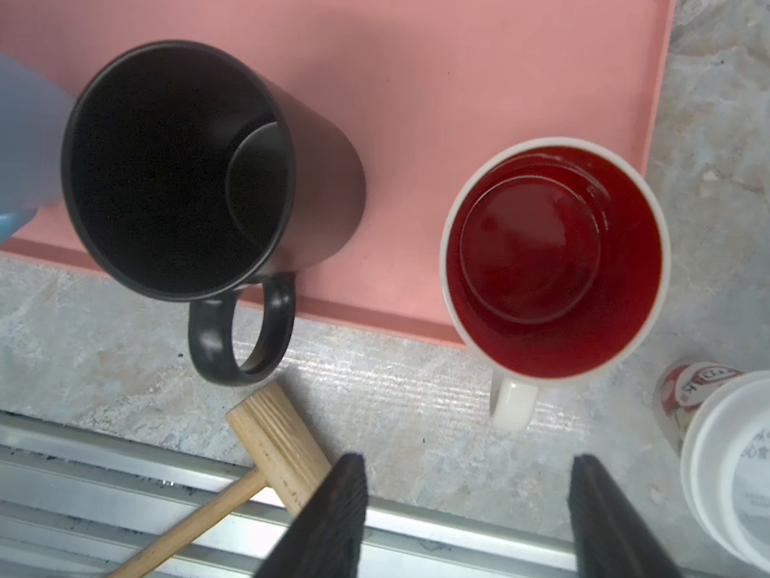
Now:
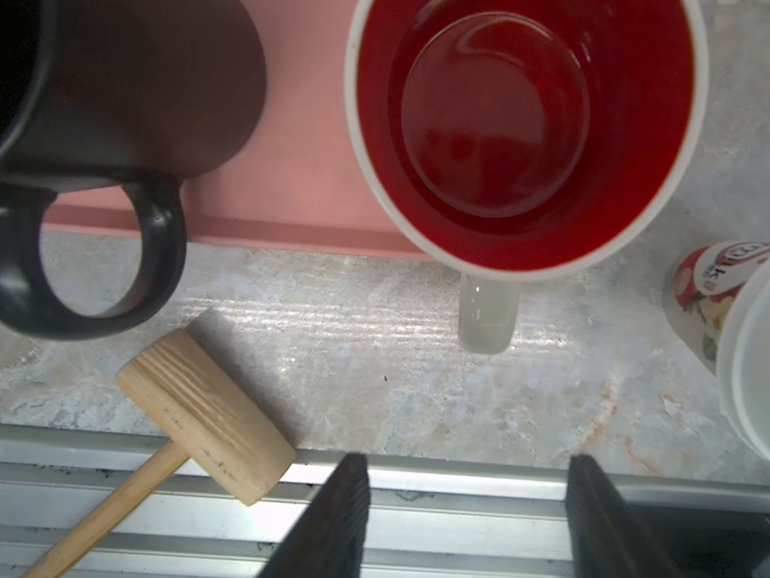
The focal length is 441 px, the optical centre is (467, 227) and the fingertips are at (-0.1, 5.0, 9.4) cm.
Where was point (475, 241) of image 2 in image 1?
[508, 347]
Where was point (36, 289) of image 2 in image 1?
[224, 352]
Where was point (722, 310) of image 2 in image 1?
[689, 419]
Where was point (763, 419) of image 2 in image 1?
[711, 508]
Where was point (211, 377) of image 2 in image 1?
[294, 423]
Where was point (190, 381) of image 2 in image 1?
[280, 423]
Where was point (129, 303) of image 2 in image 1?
[254, 361]
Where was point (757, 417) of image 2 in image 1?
[708, 506]
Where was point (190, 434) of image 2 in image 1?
[275, 466]
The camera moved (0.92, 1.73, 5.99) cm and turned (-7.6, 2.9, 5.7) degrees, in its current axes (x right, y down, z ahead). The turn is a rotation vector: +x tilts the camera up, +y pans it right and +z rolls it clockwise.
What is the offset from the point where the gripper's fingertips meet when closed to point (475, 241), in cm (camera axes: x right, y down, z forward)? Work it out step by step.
Same point in image 1: (508, 347)
Lens distortion: small, but non-square pixels can throw off triangulation
Depth ≈ 13.7 cm
Right of the camera = (x - centre x) * depth / focal length = (475 - 467) * 13.7 / 441 = 0.2 cm
Down from the camera = (y - centre y) * depth / focal length = (241 - 227) * 13.7 / 441 = 0.4 cm
From the fingertips = (right, down, depth) - fingertips = (0.2, 0.4, 13.7) - (-0.1, 5.0, 9.4) = (0.3, -4.6, 4.3) cm
Would closing now pinch that exact spot? no
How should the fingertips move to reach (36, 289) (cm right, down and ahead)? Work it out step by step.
Same point in image 1: (224, 352)
Lens distortion: small
Corrected for the turn = (224, 352) rotated by (7.6, -2.9, -5.7) degrees = (213, 318)
Shift in x = 213 - 36 = 177 px
Pixels from centre = 213 - 467 = -254 px
Depth = (focal length * move right - pixels from centre * move ahead) / shift = (441 * 0.92 - (-254) * 5.99) / 177 = (405.72 - (-1521.46)) / 177 = 1927.18 / 177 = 10.9 cm
Right of the camera = (x - centre x) * depth / focal length = (36 - 467) * 10.9 / 441 = -10.7 cm
Down from the camera = (y - centre y) * depth / focal length = (289 - 227) * 10.9 / 441 = 1.5 cm
From the fingertips = (right, down, depth) - fingertips = (-10.7, 1.5, 10.9) - (-0.1, 5.0, 9.4) = (-10.6, -3.5, 1.5) cm
Would closing now pinch that exact spot? no
